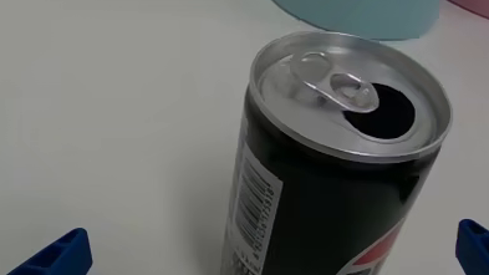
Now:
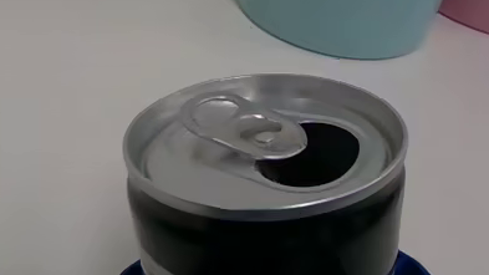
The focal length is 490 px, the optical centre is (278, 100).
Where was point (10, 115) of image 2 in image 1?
[70, 74]
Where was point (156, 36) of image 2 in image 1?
[191, 15]
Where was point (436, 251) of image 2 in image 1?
[434, 194]
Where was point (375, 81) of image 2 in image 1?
hidden
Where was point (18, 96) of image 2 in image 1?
[75, 60]
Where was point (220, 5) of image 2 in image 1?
out of view
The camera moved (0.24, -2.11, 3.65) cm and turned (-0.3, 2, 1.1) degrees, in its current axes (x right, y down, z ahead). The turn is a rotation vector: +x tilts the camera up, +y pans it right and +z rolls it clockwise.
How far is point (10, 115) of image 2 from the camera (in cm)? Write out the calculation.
Same point in image 1: (70, 74)
Lens distortion: small
With the camera's turn undone = (70, 74) rotated by (0.3, -2, -1.1) degrees = (49, 75)
Shift in y = 75 − 115 = -40 px
Pixels from centre = 75 − 100 = -25 px
Depth = (focal length × move down − pixels from centre × move ahead) ÷ shift = (490 × (-2.11) − (-25) × 3.65) ÷ (-40) = (-1033.9 − (-91.25)) ÷ (-40) = -942.65 ÷ (-40) = 23.6 cm
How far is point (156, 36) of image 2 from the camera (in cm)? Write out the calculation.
Same point in image 1: (191, 15)
Lens distortion: small
With the camera's turn undone = (191, 15) rotated by (0.3, -2, -1.1) degrees = (171, 14)
Shift in y = 14 − 36 = -22 px
Pixels from centre = 14 − 100 = -86 px
Depth = (focal length × move down − pixels from centre × move ahead) ÷ shift = (490 × (-2.11) − (-86) × 3.65) ÷ (-22) = (-1033.9 − (-313.9)) ÷ (-22) = -720 ÷ (-22) = 32.7 cm
